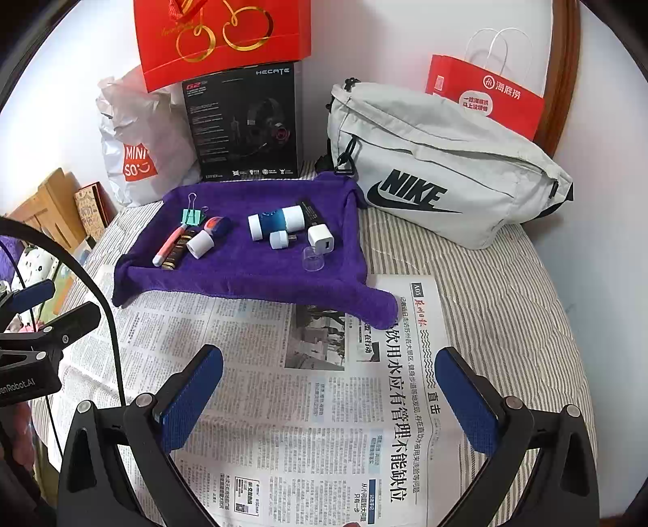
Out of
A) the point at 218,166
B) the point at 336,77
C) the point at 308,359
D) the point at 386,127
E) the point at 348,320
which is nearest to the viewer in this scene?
the point at 308,359

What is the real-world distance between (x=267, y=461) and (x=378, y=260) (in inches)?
10.67

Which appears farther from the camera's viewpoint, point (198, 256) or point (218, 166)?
point (218, 166)

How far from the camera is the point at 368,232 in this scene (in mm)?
363

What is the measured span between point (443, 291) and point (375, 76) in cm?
41.5

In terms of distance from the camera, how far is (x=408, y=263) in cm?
32.7

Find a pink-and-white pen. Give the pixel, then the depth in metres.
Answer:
[168,245], 0.321 metres

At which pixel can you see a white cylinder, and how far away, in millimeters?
(201, 244), 308 millimeters

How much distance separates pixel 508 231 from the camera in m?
0.389

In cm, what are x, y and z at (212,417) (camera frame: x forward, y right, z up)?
(19.3, -11.2, -13.6)

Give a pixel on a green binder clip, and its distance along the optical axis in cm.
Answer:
(193,215), 35.8 cm

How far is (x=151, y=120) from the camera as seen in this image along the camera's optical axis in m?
0.282

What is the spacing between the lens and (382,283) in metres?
0.298

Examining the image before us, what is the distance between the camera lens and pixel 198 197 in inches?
15.43

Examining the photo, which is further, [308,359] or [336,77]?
[336,77]

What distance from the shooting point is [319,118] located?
0.440m

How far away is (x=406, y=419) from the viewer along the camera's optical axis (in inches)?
7.57

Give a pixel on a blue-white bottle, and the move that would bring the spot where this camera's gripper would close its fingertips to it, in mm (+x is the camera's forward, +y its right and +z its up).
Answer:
(275, 222), offset (194, -73, 109)

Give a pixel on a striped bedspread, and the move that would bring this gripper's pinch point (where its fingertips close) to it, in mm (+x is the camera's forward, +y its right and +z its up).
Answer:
[486,307], offset (152, 207, -5)

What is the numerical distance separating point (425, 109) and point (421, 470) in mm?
442

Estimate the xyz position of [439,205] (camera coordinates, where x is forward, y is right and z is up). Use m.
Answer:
(0.316, 0.155, 0.100)

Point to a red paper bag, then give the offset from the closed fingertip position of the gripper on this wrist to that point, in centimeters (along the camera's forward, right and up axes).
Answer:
(486, 93), offset (15.0, 27.3, 35.5)

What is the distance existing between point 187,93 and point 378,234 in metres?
0.425
